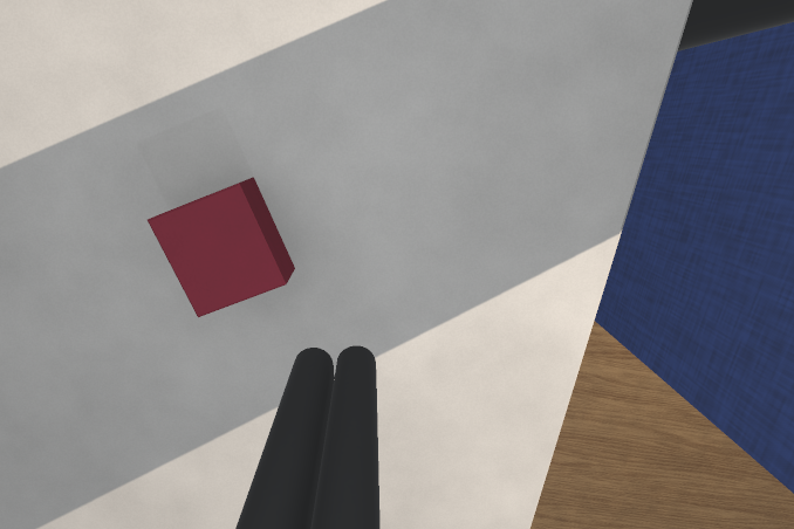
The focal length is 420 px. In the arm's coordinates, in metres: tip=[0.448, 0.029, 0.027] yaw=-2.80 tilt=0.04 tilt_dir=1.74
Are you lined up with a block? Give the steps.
Block: pixel (224, 247)
Going straight down, the gripper lands at: (352, 263)
Offset right in the image ≈ -0.044 m
Offset up in the image ≈ 0.014 m
Image right, in the arm's axes = (cos(yaw), sin(yaw)) = (cos(-2.80), sin(-2.80)) = (-0.942, -0.335)
Image up, in the arm's axes = (-sin(yaw), cos(yaw)) = (0.335, -0.942)
Move = offset right × image right + offset up × image up = -0.044 × (-0.942, -0.335) + 0.014 × (0.335, -0.942) = (0.046, 0.002) m
New position = tip + move = (0.448, 0.029) + (0.046, 0.002) = (0.494, 0.031) m
Length of the move = √(0.046² + 0.002²) = 0.046 m
Lined up (within 0.02 m)? 0.046 ≥ 0.02, so no
